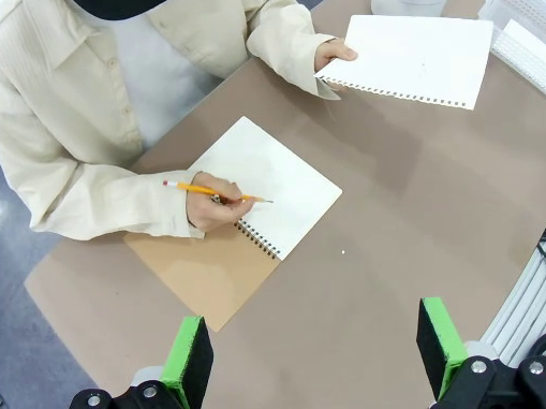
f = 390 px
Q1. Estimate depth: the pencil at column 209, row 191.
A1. Close to 51.7cm.

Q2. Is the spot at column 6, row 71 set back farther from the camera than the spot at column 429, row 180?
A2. No.

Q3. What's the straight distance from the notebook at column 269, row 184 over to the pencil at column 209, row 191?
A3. It's about 11.2cm.

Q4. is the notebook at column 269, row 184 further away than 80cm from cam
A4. No.

